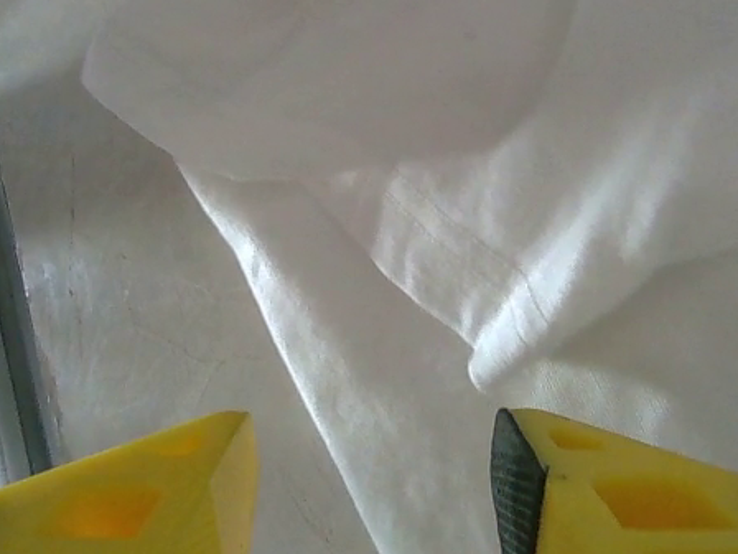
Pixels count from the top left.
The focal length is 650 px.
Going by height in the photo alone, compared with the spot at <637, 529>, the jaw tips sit higher.
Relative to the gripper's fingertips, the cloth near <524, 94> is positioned 0.037 metres right, 0.026 metres up and 0.083 metres forward.
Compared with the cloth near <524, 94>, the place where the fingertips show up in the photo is lower.
